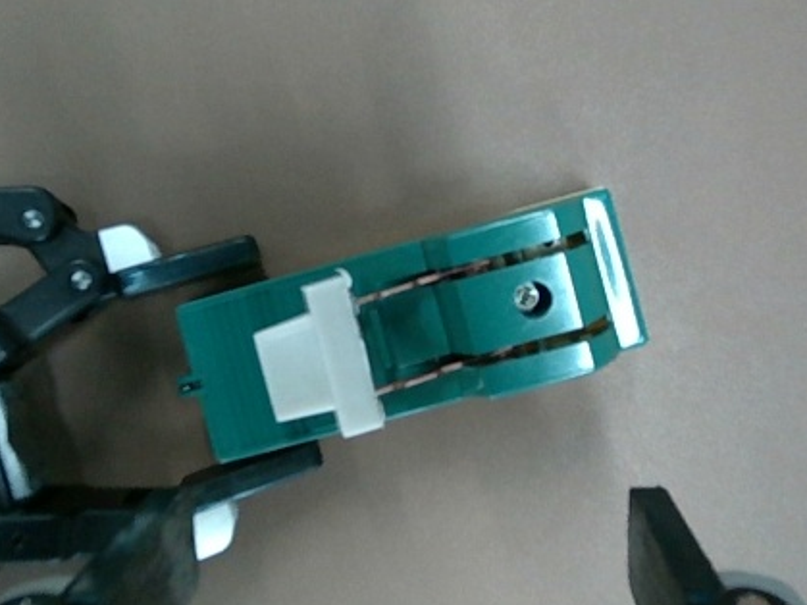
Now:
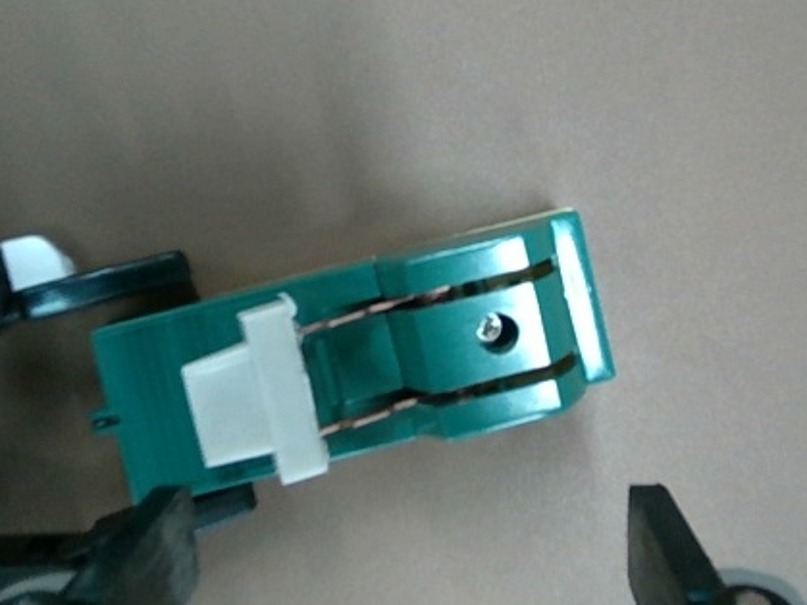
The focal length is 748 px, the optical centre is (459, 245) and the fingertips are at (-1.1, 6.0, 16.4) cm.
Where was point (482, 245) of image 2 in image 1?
[518, 220]
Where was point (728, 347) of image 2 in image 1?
[762, 316]
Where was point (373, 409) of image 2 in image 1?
[423, 371]
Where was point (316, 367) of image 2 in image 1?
[371, 333]
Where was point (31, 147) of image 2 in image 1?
[121, 147]
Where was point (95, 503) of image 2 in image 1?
[183, 460]
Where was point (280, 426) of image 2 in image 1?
[340, 386]
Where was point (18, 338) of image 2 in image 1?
[114, 316]
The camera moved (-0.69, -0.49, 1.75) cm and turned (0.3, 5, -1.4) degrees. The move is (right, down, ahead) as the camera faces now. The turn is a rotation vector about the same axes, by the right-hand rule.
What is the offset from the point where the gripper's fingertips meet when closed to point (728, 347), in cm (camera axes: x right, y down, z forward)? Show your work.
Match in image 1: (762, 316)
Lens distortion: small
Without the rotation = (762, 316) rotated by (-0.3, -5, 1.4) degrees = (687, 324)
Disparity in x = 687 - 728 = -41 px
Pixels from centre = 687 - 459 = 228 px
Depth = (focal length * move right - pixels from centre * move ahead) / disparity = (748 * (-0.69) - 228 * 1.75) / (-41) = (-516.12 - 399) / (-41) = -915.12 / (-41) = 22.3 cm
Right of the camera = (x - centre x) * depth / focal length = (728 - 459) * 22.3 / 748 = 8.0 cm
Down from the camera = (y - centre y) * depth / focal length = (347 - 245) * 22.3 / 748 = 3.0 cm
Offset = (right, down, depth) - fingertips = (8.0, 3.0, 22.3) - (-1.1, 6.0, 16.4) = (9.1, -3.0, 5.9) cm
Would the fingertips close on that exact spot? no
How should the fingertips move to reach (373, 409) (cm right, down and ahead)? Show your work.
Match in image 1: (423, 371)
Lens distortion: small
Without the rotation = (423, 371) rotated by (-0.3, -5, 1.4) degrees = (354, 374)
Disparity in y = 374 - 409 = -35 px
Pixels from centre = 374 - 245 = 129 px
Depth = (focal length * move down - pixels from centre * move ahead) / disparity = (748 * (-0.49) - 129 * 1.75) / (-35) = (-366.52 - 225.75) / (-35) = -592.27 / (-35) = 16.9 cm
Right of the camera = (x - centre x) * depth / focal length = (373 - 459) * 16.9 / 748 = -1.9 cm
Down from the camera = (y - centre y) * depth / focal length = (409 - 245) * 16.9 / 748 = 3.7 cm
Offset = (right, down, depth) - fingertips = (-1.9, 3.7, 16.9) - (-1.1, 6.0, 16.4) = (-0.8, -2.3, 0.5) cm
Would the fingertips close on that exact spot? no
